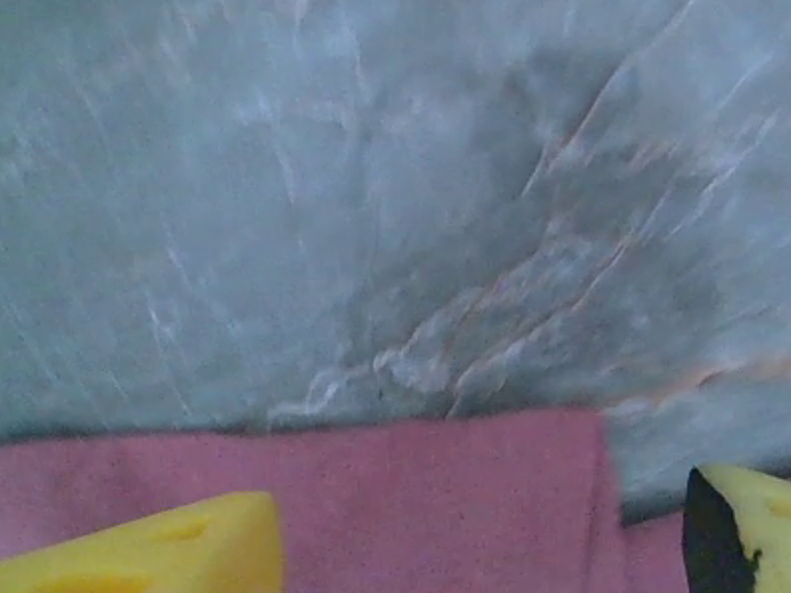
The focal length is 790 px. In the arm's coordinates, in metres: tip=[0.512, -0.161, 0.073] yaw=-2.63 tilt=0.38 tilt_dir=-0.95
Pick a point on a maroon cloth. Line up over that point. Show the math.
Maroon cloth: pixel (464, 560)
Going straight down, the gripper lands at: (494, 389)
Error right in the image ≈ -0.006 m
Error up in the image ≈ -0.033 m
Image right, in the arm's axes = (cos(yaw), sin(yaw)) = (cos(-2.63), sin(-2.63)) = (-0.872, -0.490)
Image up, in the arm's axes = (-sin(yaw), cos(yaw)) = (0.490, -0.872)
Move = error right · image right + error up · image up = -0.006 · (-0.872, -0.490) + (-0.033) · (0.490, -0.872) = (-0.011, 0.032) m
Target = tip + move = (0.512, -0.161) + (-0.011, 0.032) = (0.501, -0.129) m
Distance to move = √((-0.011)² + 0.032²) = 0.034 m
Lined up already (within 0.02 m)? 0.034 ≥ 0.02, so no
